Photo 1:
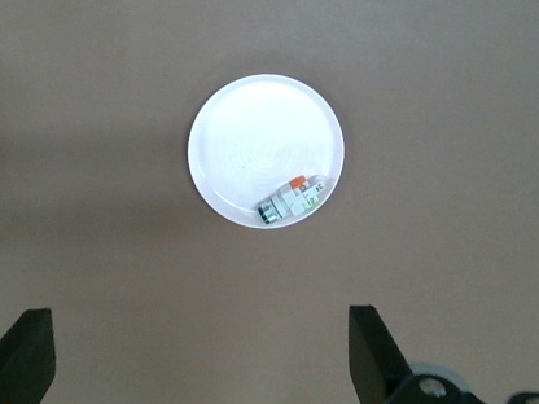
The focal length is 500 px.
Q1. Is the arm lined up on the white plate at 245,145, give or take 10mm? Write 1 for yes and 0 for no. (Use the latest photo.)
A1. 0

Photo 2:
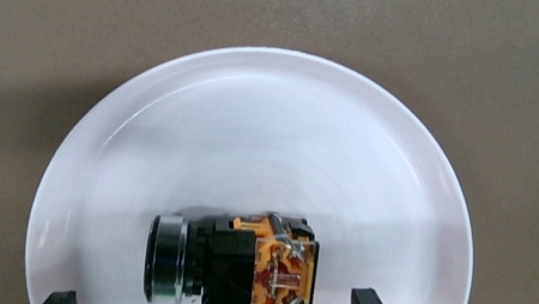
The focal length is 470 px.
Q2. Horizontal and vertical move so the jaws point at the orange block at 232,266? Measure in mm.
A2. Slide 6mm to the right and 5mm up.

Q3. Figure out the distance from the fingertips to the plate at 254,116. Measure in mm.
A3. Approximately 73mm.

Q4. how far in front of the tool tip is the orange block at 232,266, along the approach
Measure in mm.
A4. It's 14mm.

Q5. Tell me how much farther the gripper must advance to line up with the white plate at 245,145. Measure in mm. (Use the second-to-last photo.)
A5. Looks like 441mm.

